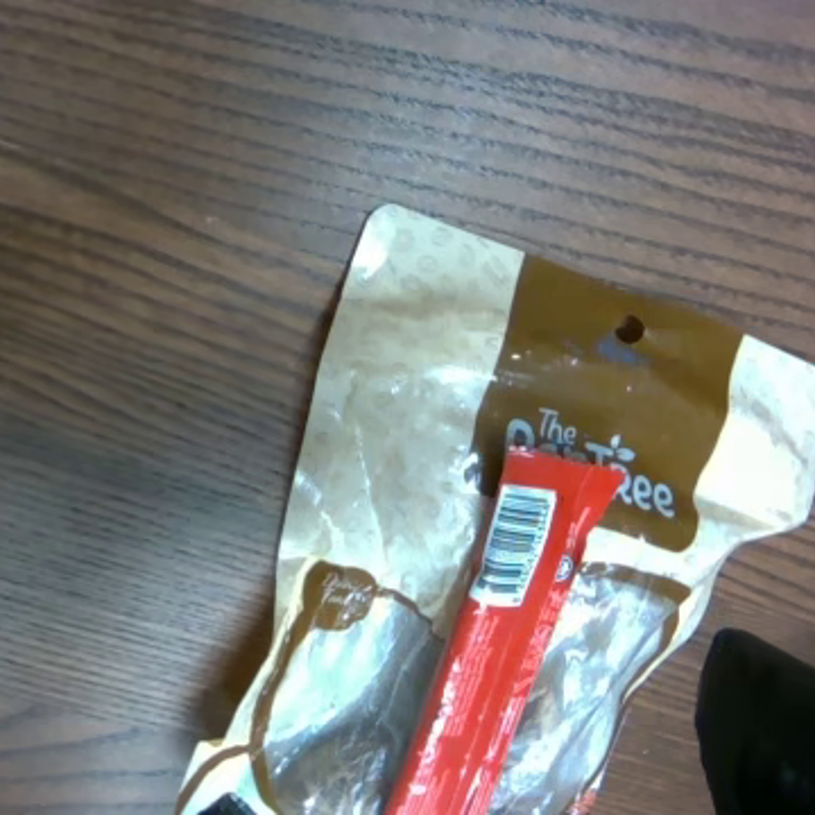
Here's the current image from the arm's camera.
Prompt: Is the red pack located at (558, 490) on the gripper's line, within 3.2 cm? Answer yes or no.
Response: No

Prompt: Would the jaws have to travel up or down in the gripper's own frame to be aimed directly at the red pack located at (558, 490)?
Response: down

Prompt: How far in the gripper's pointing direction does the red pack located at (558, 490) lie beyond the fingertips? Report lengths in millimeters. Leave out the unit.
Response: 87

